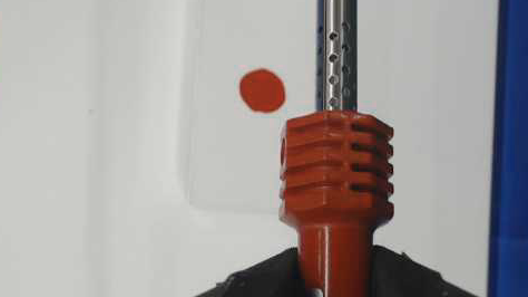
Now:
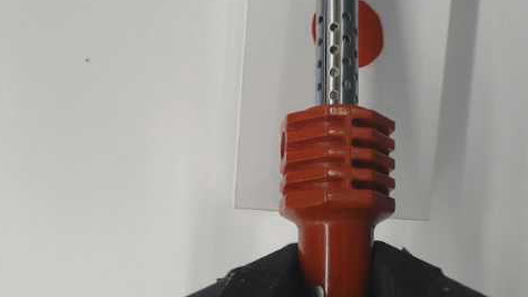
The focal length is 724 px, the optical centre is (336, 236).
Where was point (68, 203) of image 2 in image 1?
[74, 206]
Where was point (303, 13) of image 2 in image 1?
[233, 79]
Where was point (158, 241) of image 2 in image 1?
[136, 232]
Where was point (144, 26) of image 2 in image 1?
[127, 88]
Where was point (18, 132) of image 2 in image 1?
[41, 158]
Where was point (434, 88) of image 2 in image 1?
hidden
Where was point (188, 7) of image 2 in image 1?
[157, 76]
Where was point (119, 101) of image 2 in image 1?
[110, 137]
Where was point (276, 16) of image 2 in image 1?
[216, 80]
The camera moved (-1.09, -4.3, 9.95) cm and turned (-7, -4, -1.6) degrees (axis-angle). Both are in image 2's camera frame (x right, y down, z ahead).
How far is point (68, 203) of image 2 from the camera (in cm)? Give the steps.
Match in image 1: (74, 206)
Lens distortion: small
With the camera's turn undone = (74, 206) rotated by (7, 4, 1.6) degrees = (129, 112)
Disparity in y = 112 - 203 = -91 px
Pixels from centre = 112 - 236 = -124 px
Depth = (focal length * move down - pixels from centre * move ahead) / disparity = (724 * (-4.3) - (-124) * 9.95) / (-91) = (-3113.2 - (-1233.8)) / (-91) = -1879.4 / (-91) = 20.7 cm
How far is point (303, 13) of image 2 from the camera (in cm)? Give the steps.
Match in image 1: (233, 79)
Lens distortion: small
With the camera's turn undone = (233, 79) rotated by (7, 4, 1.6) degrees = (287, -17)
Disparity in y = -17 - 13 = -30 px
Pixels from centre = -17 - 236 = -253 px
Depth = (focal length * move down - pixels from centre * move ahead) / disparity = (724 * (-4.3) - (-253) * 9.95) / (-30) = (-3113.2 - (-2517.35)) / (-30) = -595.85 / (-30) = 19.9 cm
